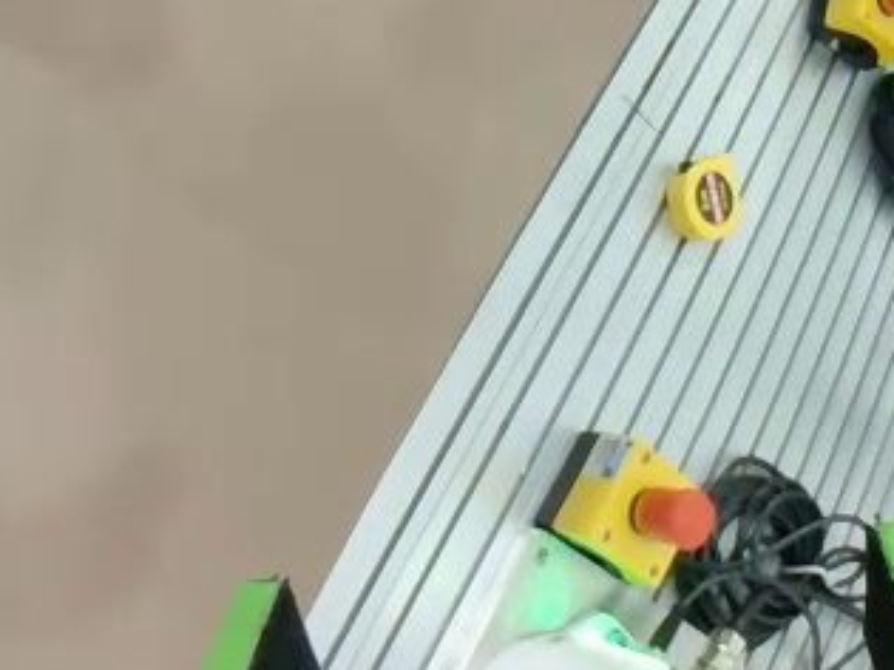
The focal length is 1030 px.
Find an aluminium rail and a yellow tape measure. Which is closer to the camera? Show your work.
Aluminium rail: at (793, 239), depth ≈ 83.2 cm
Yellow tape measure: at (702, 191), depth ≈ 74.6 cm
Comparison: 74.6 < 83.2
Closer: yellow tape measure
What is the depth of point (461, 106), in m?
0.472
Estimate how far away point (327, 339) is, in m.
0.425
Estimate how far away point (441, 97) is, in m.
0.466
